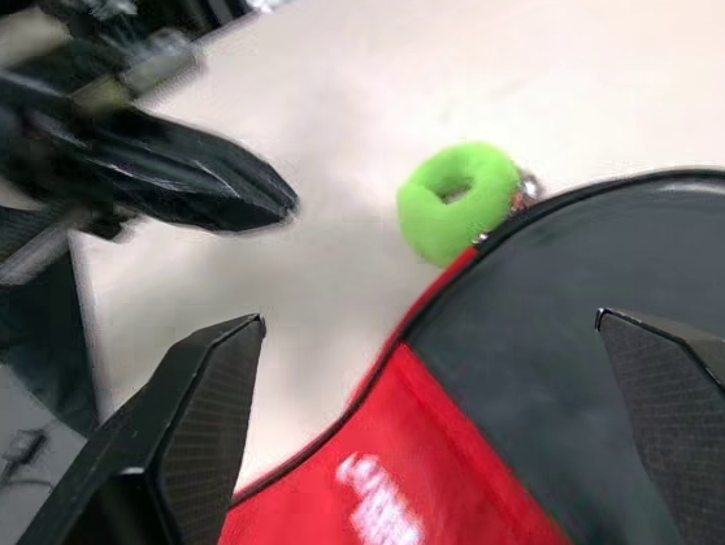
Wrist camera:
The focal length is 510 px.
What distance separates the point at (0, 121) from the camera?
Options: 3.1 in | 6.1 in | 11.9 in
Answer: 6.1 in
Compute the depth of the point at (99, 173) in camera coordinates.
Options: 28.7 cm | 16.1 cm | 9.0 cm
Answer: 16.1 cm
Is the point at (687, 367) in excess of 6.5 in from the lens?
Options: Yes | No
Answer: No
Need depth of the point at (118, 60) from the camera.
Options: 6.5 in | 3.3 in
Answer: 6.5 in
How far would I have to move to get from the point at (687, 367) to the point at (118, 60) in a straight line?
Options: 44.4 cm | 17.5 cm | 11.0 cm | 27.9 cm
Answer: 17.5 cm
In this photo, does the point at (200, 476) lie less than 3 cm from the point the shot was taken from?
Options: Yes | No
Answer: No
